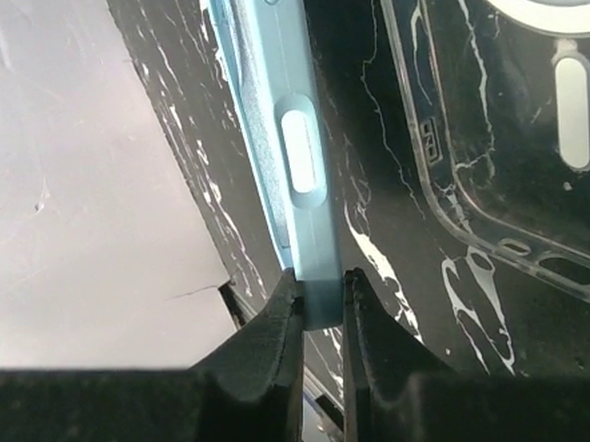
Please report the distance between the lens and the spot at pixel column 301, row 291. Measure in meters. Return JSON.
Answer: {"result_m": 0.126}
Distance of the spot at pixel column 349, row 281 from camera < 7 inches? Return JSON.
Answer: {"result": true}
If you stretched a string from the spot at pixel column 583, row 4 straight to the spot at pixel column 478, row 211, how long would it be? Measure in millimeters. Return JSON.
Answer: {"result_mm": 59}
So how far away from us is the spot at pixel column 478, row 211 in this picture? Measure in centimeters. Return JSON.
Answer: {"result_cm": 12.8}
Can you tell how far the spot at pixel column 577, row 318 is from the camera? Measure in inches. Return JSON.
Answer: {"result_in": 4.5}
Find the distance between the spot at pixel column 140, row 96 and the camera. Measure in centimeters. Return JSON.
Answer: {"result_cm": 48.4}
